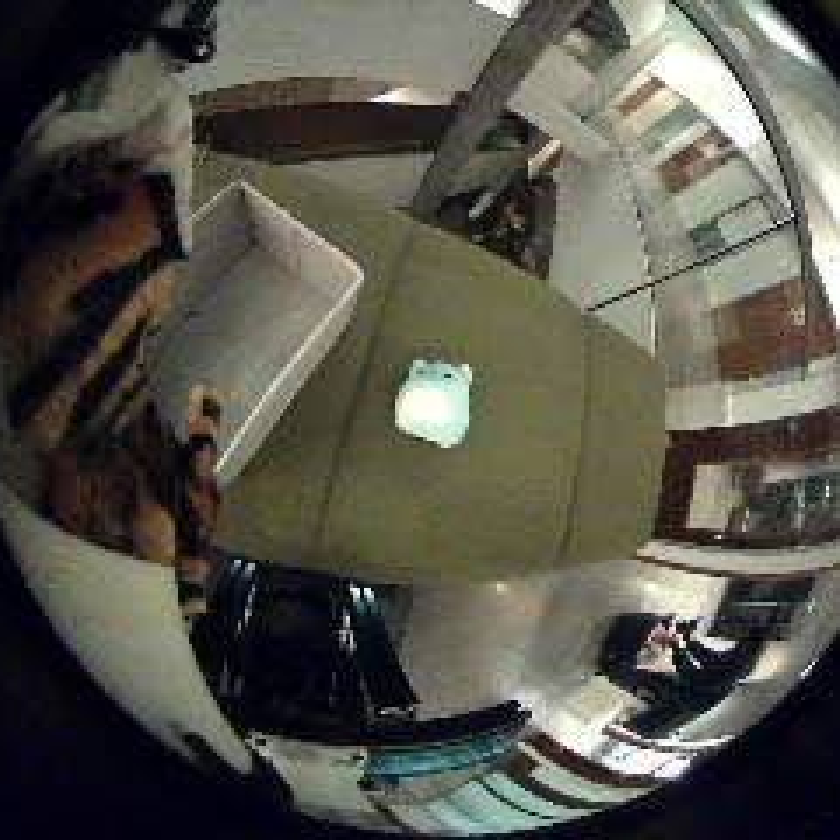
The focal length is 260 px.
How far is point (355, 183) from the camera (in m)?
3.300
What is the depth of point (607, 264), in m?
2.782
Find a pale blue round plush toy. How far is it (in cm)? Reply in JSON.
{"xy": [435, 397], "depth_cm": 38.0}
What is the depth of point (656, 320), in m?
2.023
